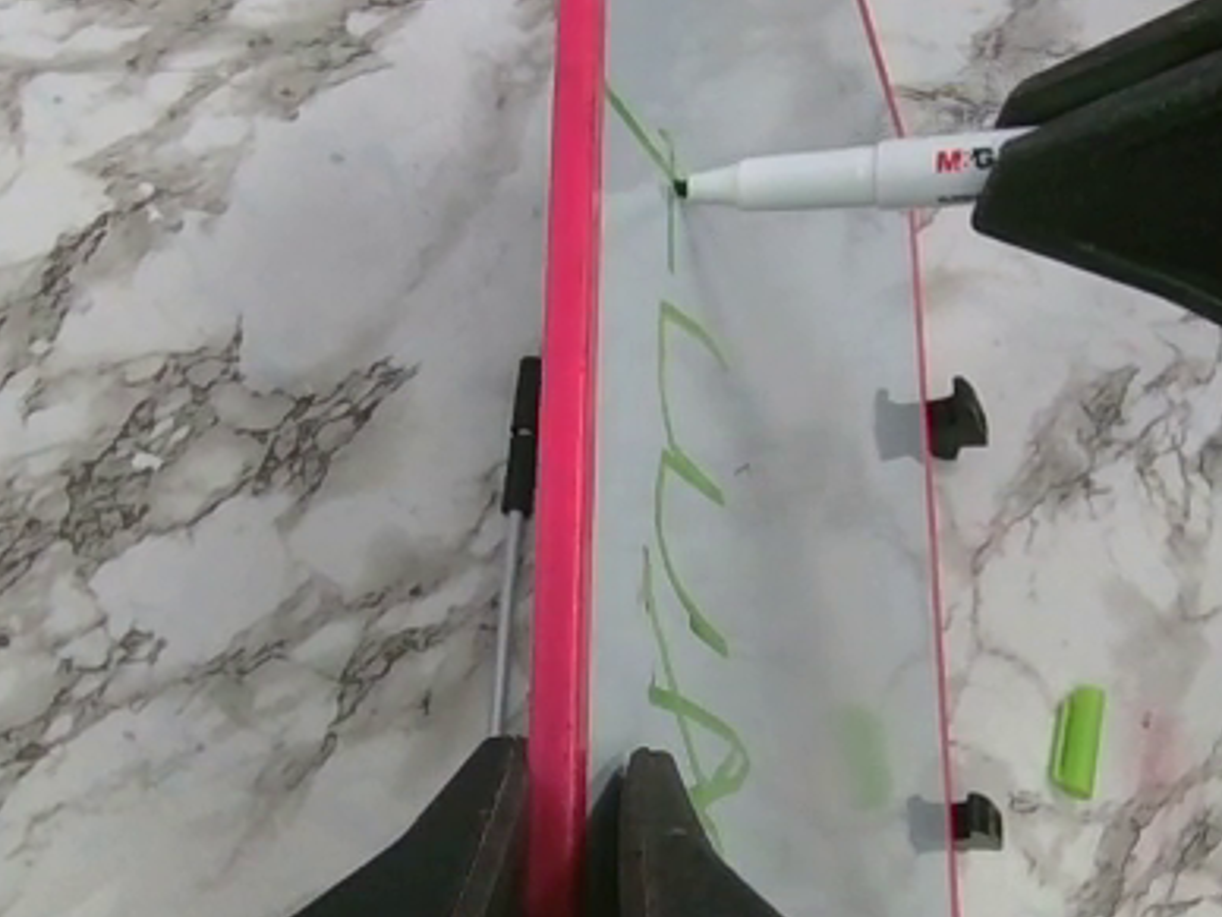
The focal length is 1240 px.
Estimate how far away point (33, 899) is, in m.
0.331
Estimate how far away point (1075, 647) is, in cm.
46.9
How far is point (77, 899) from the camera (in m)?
0.334
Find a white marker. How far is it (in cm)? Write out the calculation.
Location: (914, 171)
Edges: (685, 194), (992, 165)
Apparent size = √((992 − 685)² + (194 − 165)²) = 308 px
Physical size ≈ 4.6 cm
Depth = focal length × physical size / apparent size = 1240 × 4.6 / 308 = 18.5 cm
